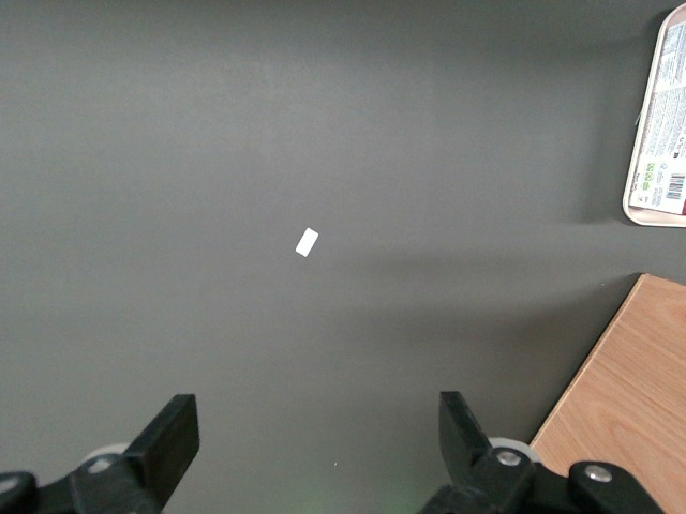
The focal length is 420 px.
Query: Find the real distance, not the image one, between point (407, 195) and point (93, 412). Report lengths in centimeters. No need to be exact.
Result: about 57 cm
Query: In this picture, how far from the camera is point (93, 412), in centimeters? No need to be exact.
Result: about 63 cm
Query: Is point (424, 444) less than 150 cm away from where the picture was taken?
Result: yes
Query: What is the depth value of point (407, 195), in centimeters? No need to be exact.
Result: about 54 cm
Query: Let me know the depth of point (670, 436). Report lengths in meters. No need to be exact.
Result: about 0.43 m
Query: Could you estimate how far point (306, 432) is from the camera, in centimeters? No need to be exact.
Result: about 65 cm
